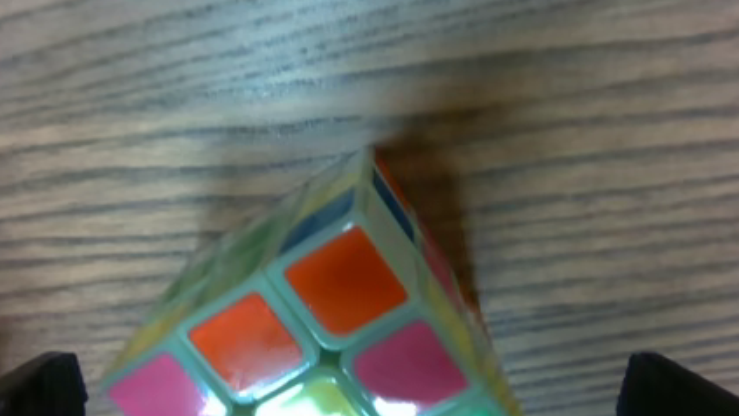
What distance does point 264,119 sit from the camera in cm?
13.8

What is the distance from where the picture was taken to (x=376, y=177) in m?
0.118

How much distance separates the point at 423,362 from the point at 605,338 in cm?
8.0

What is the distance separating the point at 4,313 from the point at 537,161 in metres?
0.151

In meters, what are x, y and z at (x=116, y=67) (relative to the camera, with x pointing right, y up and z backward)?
(-0.062, 0.035, -0.135)

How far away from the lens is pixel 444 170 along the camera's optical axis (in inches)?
5.55

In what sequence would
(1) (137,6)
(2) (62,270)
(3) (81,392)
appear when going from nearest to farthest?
(3) (81,392) → (1) (137,6) → (2) (62,270)

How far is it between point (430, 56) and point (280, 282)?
6.9 cm

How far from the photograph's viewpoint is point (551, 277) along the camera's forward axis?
14.9 centimetres

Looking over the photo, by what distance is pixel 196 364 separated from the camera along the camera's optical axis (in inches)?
3.77

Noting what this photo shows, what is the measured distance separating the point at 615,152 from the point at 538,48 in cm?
3.2

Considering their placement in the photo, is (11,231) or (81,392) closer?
(81,392)

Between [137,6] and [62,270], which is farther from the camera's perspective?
[62,270]

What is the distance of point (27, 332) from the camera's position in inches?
6.23

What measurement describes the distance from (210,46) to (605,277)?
115 millimetres

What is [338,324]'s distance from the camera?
9.3 centimetres

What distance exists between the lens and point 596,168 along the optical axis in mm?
140

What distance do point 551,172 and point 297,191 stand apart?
0.205 ft

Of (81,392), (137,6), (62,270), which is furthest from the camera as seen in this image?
(62,270)

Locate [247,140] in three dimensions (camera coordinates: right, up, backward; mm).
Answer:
(-31, 17, -140)

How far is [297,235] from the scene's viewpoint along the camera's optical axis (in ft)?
0.316

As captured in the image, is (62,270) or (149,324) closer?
(149,324)

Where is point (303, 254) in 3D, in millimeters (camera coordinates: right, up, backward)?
(-11, -7, -90)
